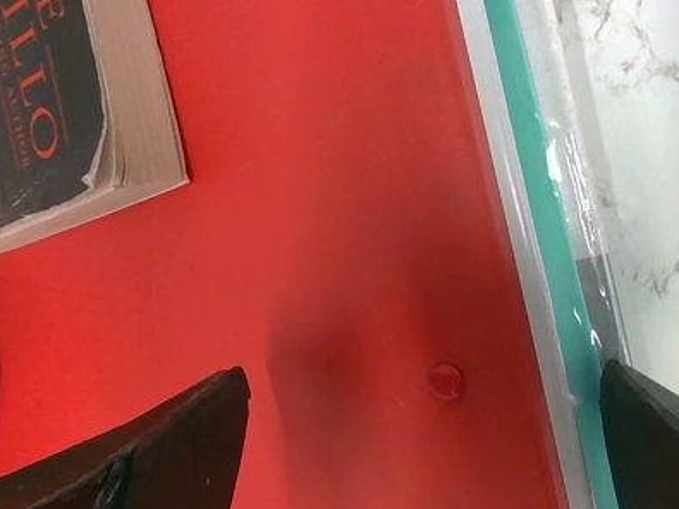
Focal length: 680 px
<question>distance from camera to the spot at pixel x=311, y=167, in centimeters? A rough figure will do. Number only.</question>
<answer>16</answer>
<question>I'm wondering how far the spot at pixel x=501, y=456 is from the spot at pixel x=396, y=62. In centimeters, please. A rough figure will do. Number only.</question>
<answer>9</answer>
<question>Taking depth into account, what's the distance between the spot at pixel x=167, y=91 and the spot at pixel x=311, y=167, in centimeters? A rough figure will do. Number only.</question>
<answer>4</answer>
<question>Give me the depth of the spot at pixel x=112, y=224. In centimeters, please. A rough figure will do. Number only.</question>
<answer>20</answer>
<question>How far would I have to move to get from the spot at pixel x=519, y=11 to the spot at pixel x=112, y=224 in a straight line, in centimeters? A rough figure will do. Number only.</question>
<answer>12</answer>
